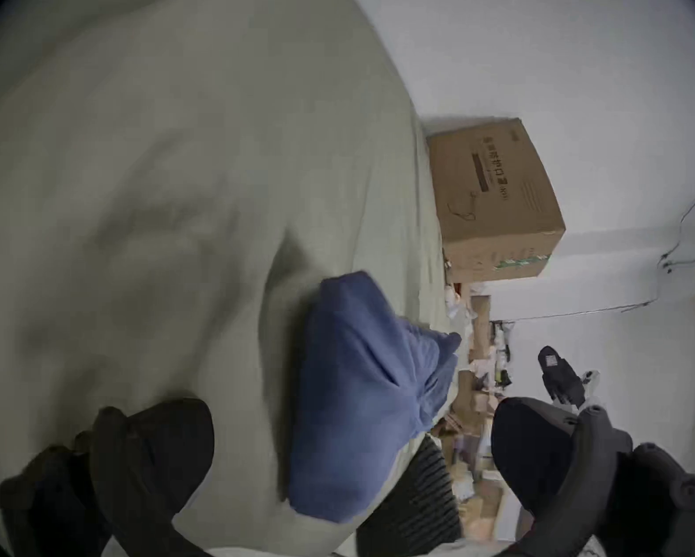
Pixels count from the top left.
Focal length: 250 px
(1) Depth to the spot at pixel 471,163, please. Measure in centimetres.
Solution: about 92 cm
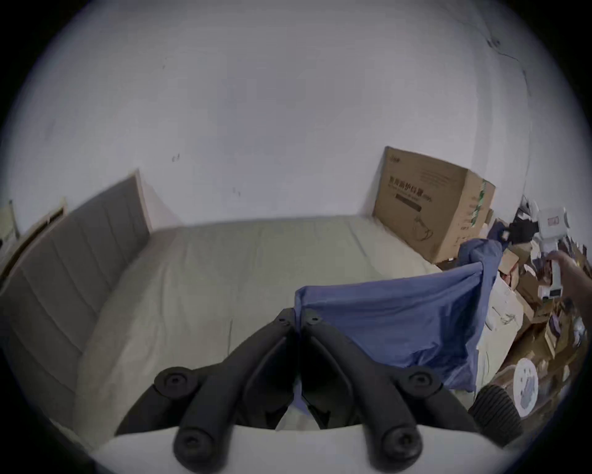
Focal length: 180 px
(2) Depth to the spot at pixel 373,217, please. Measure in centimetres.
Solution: about 116 cm
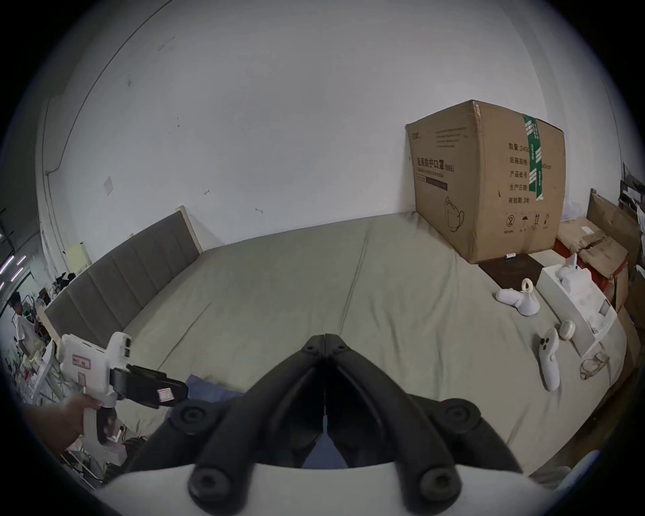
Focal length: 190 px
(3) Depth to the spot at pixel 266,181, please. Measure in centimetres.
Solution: about 102 cm
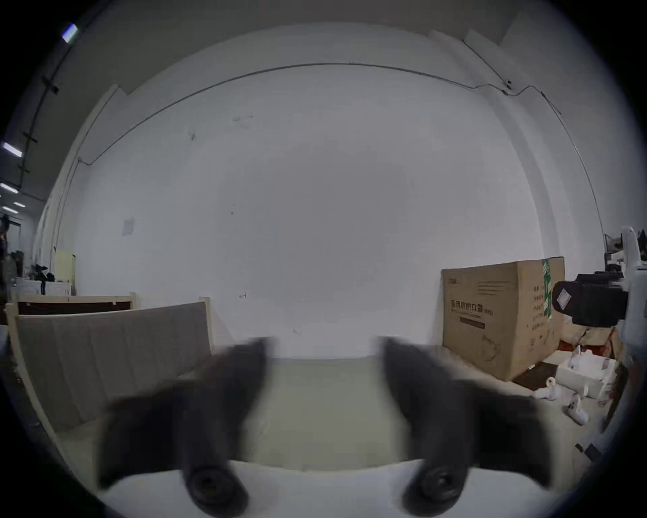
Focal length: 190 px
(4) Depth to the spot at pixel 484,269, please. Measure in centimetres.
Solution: about 68 cm
